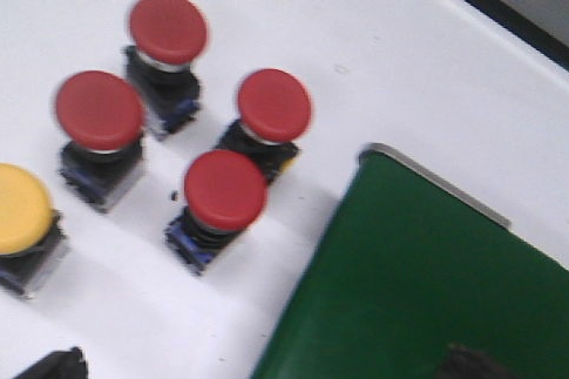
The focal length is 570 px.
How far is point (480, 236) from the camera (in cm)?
28.7
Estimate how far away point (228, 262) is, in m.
0.322
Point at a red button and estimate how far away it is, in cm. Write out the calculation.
Location: (97, 108)
Edges: (55, 110), (143, 110)
Apparent span = 143 - 55 = 88 px
Actual span ≈ 3.7 cm
Depth = focal length * actual span / apparent span = 570 * 3.7 / 88 = 24.0 cm
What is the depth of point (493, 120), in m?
0.405
